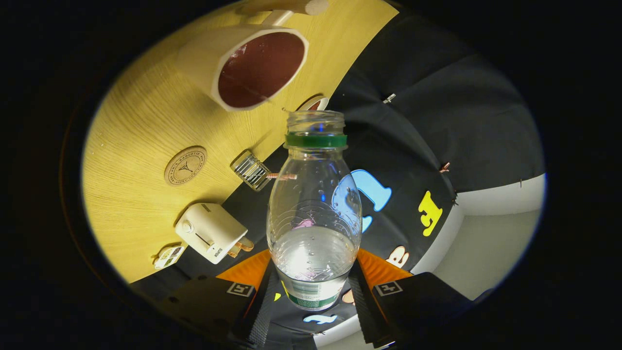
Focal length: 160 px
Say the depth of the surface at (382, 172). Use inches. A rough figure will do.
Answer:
It's about 34 in away.
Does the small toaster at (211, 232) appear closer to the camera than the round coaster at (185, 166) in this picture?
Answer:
no
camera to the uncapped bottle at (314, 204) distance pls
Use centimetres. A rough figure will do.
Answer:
I'd say 8 cm.
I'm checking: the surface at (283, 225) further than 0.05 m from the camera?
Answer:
yes
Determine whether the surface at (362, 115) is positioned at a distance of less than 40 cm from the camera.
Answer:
no
